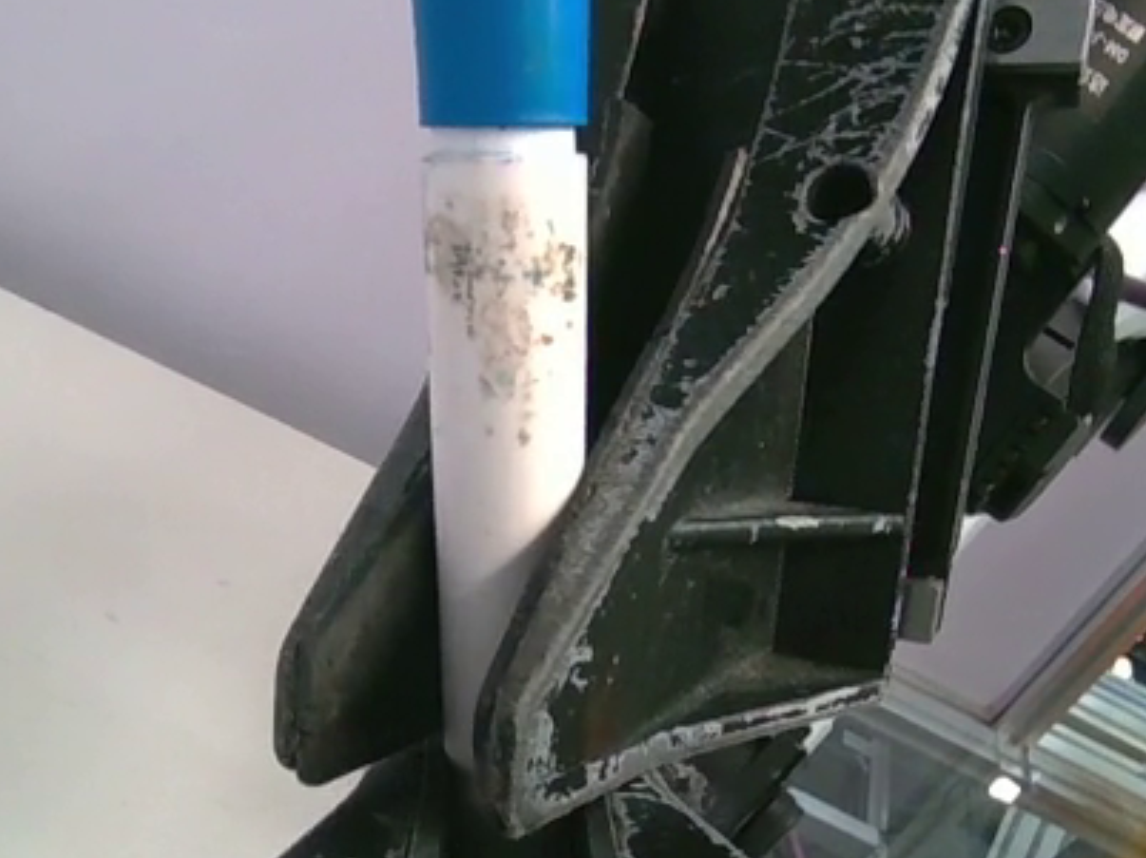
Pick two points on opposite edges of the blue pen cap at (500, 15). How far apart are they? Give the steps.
Actual span ≈ 1.4 cm
Endpoints: (414, 15), (588, 15)
Apparent span = 588 − 414 = 174 px
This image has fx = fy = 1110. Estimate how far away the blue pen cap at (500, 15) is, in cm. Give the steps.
Depth = focal length × actual span ÷ apparent span = 1110 × 1.4 ÷ 174 = 8.9 cm
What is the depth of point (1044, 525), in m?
0.736
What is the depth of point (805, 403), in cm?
14.8
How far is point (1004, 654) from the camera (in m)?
0.796
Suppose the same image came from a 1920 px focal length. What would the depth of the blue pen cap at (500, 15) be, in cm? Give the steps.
Depth = focal length × actual span ÷ apparent span = 1920 × 1.4 ÷ 174 = 15.4 cm
